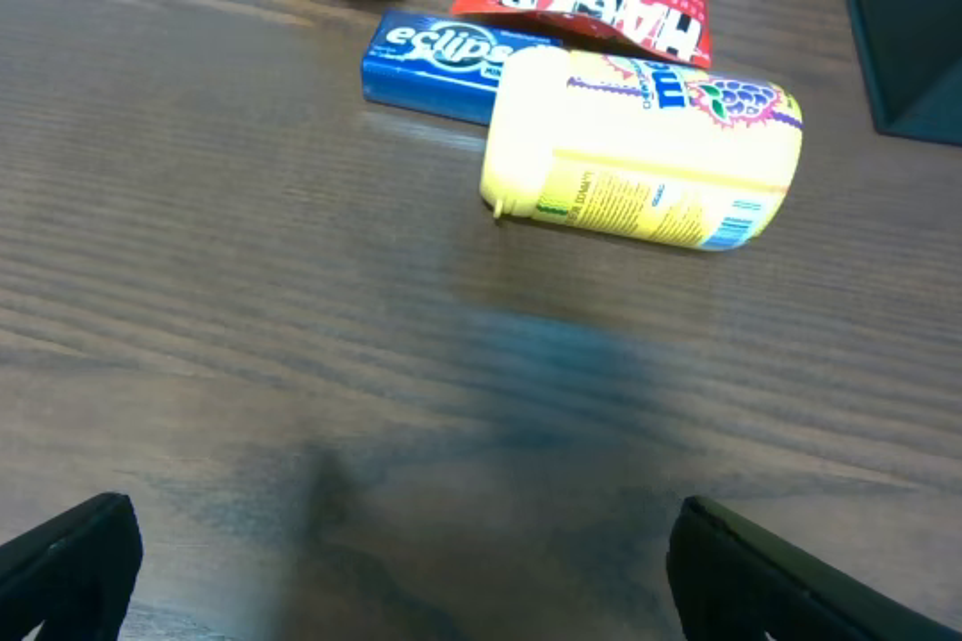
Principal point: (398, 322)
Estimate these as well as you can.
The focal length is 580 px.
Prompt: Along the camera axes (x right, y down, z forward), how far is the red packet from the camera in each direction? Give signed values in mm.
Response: 112, -127, 246

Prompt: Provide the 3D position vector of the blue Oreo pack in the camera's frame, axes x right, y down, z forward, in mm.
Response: 13, -104, 230

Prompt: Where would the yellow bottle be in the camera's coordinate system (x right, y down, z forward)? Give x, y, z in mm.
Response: 73, -52, 174

